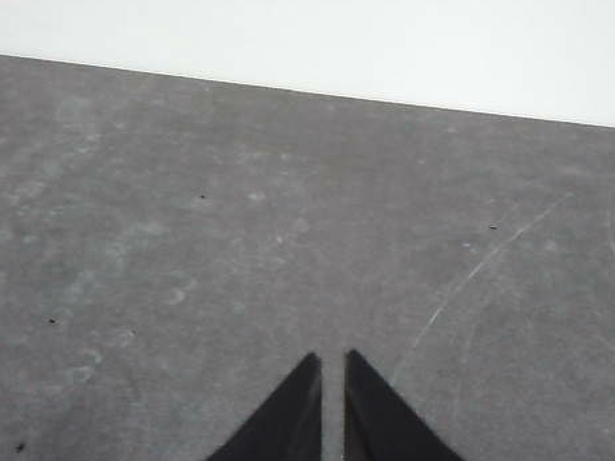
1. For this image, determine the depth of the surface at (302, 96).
69.9 centimeters
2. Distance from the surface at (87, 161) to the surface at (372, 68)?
33.6 centimeters
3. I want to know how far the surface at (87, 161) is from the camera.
49.3 centimeters
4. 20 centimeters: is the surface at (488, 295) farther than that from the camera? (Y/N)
Y
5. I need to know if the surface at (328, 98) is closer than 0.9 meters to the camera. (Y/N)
Y
